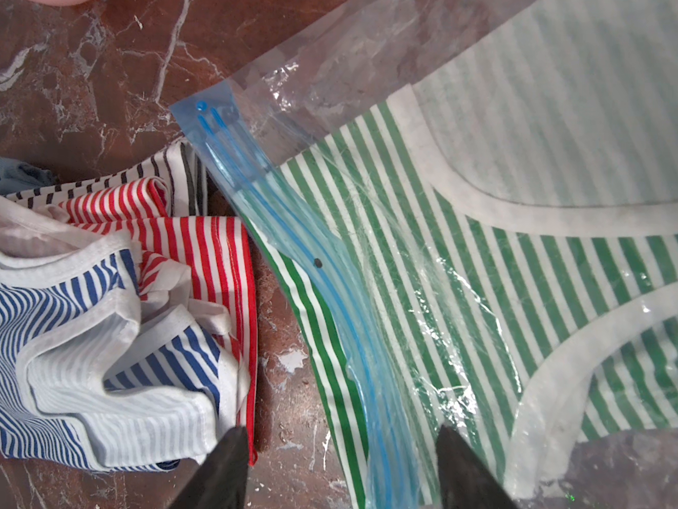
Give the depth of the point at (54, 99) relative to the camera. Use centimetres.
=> 30 cm
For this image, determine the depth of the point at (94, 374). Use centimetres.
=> 20 cm
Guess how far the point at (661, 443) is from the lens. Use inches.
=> 6 in
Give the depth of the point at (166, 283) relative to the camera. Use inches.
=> 8 in
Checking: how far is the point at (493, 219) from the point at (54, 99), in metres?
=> 0.37 m
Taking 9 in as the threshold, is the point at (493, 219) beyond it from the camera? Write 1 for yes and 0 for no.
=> 0
